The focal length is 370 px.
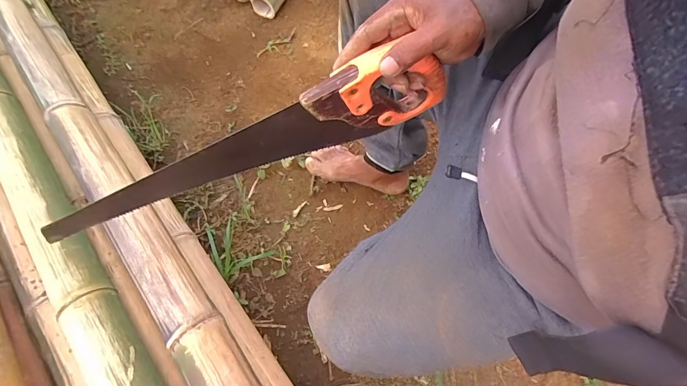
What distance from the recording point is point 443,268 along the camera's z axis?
0.423 metres

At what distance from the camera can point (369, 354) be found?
0.446 metres

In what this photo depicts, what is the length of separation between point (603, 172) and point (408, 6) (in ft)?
0.722

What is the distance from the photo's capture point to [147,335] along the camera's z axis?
548 mm

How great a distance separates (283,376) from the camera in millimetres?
575

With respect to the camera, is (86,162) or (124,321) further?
(86,162)

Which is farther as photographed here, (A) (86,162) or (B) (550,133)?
(A) (86,162)

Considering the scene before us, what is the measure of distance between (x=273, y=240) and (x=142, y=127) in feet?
1.492

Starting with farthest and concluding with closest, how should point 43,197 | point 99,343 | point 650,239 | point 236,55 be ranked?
point 236,55
point 43,197
point 99,343
point 650,239

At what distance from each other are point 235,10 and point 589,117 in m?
1.130

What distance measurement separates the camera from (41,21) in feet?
3.112

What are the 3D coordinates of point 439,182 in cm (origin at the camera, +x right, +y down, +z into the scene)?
(11.7, -1.3, 45.1)

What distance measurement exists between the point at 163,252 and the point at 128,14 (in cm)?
89.5

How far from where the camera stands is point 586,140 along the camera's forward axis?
0.229 m

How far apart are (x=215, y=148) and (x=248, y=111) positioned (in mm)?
593

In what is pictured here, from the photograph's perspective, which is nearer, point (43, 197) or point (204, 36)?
point (43, 197)

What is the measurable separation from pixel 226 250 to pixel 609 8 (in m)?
0.734

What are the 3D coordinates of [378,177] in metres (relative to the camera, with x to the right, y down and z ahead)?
(0.072, -0.032, 0.756)

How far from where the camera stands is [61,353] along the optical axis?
53.8 cm

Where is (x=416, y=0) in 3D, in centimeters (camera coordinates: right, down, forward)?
(6.6, -17.3, 33.3)

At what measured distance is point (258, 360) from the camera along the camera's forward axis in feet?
1.862

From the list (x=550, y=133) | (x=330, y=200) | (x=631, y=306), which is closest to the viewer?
(x=631, y=306)

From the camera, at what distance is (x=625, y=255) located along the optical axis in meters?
0.199
